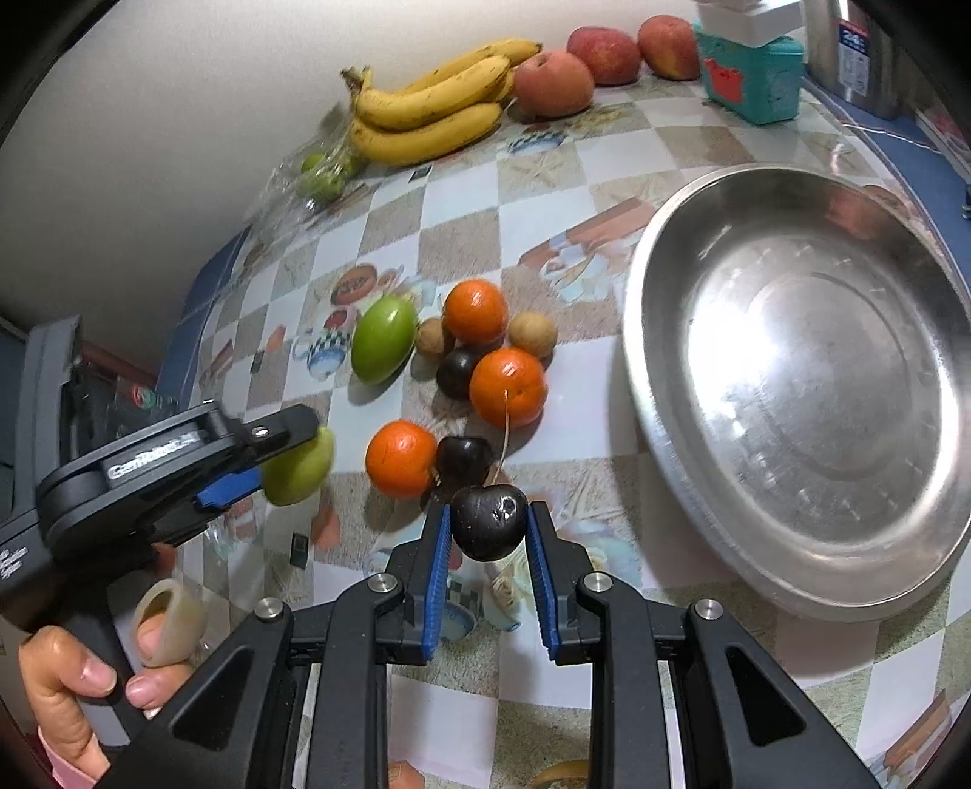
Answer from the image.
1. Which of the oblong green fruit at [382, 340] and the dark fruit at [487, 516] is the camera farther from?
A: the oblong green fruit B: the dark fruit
A
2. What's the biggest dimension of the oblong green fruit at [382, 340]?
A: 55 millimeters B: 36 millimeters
A
